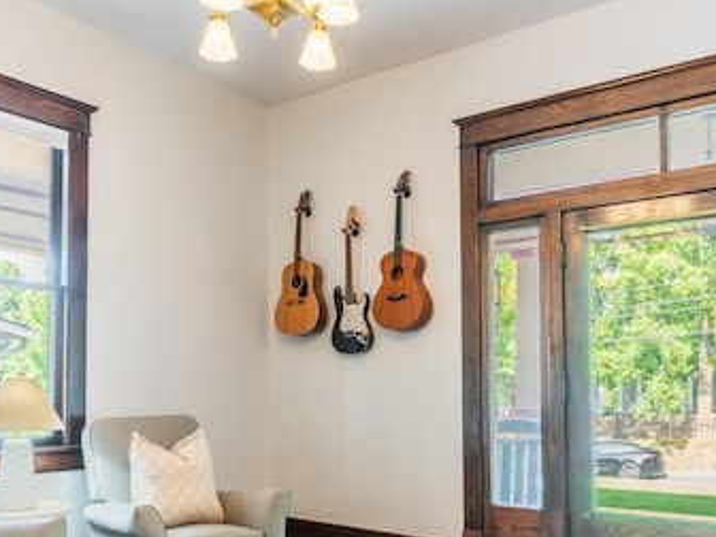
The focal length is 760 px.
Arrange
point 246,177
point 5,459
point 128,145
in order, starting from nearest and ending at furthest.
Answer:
point 5,459 < point 128,145 < point 246,177

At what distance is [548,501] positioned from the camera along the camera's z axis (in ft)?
13.0

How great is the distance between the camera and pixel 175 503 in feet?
11.4

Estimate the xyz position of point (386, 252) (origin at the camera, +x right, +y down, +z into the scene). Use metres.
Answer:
(0.18, -0.09, 4.74)

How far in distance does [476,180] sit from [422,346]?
1.03 meters

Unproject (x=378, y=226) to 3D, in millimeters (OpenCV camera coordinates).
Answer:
(127, -256, 4805)

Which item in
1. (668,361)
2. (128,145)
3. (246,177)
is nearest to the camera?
(668,361)

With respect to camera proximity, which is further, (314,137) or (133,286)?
(314,137)

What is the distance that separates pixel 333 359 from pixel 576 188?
1.87m

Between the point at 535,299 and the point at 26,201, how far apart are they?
2.79 m

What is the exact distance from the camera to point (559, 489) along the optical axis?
3929mm

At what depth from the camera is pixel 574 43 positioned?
417 cm

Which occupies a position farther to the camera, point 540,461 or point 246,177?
point 246,177

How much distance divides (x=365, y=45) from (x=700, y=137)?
1913mm

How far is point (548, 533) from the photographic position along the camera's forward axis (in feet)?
12.9

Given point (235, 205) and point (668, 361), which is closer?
point (668, 361)

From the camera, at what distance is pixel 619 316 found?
12.9 feet

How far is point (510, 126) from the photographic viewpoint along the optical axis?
4.31 metres

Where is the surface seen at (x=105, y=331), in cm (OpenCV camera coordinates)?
(-140, 35, 419)

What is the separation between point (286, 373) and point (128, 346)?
1.22 m

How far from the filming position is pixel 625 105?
12.9 feet

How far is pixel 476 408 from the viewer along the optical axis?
4.26 meters

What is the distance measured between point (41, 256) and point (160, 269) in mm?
728
